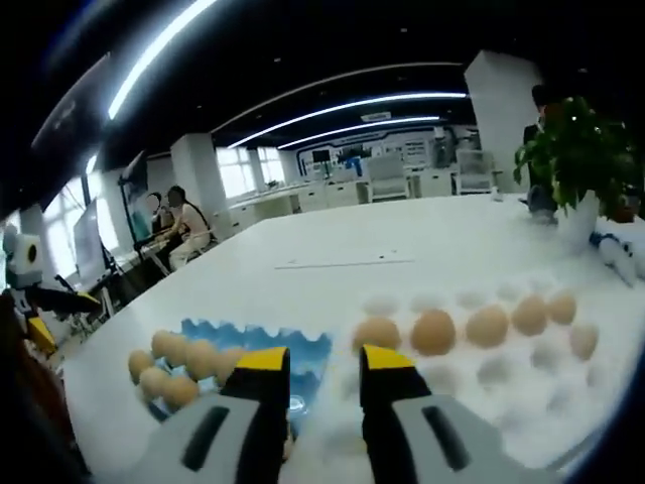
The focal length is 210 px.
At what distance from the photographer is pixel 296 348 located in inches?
7.88

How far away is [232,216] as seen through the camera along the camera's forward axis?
3.227 metres

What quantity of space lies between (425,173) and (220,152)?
494.1cm

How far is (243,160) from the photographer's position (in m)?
5.293

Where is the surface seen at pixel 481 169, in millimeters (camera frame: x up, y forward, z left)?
(933, 1847, -1823)

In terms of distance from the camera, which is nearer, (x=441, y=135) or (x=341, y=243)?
(x=341, y=243)

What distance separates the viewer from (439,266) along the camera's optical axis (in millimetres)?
317

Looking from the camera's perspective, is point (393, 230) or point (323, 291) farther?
point (393, 230)

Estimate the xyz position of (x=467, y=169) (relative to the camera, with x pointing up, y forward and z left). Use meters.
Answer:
(0.930, 1.932, -1.653)

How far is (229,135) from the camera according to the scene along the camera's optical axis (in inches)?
176.70

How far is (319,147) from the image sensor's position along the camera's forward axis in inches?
218.70

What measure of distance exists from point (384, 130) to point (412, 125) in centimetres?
86.1

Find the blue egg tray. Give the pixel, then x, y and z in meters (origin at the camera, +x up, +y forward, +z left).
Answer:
(302,348), at (-0.101, 0.199, 0.023)

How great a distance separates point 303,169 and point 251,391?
6.244 m

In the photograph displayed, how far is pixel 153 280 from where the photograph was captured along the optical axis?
159.2cm

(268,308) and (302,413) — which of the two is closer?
(302,413)

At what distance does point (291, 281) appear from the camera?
15.25 inches

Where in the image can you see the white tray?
(505, 375)

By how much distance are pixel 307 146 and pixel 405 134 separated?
2.816 m
